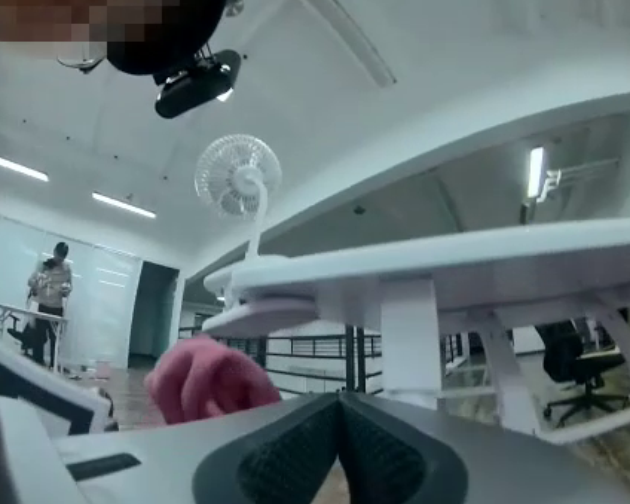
[request] Quick one: the point at 193,253 nearer the lens than the point at 489,131?
A. No
B. Yes
[reply] A
[request] Tell me which of the point at 507,116 and the point at 514,208 is more distant from the lens.
A. the point at 507,116
B. the point at 514,208
[reply] B
[request] The point at 494,364 or the point at 351,243, farther from camera?
A. the point at 351,243
B. the point at 494,364
[reply] A
[request] Give me the range from the camera to the point at 296,113.
A. 5.4 metres
B. 2.9 metres
[reply] B
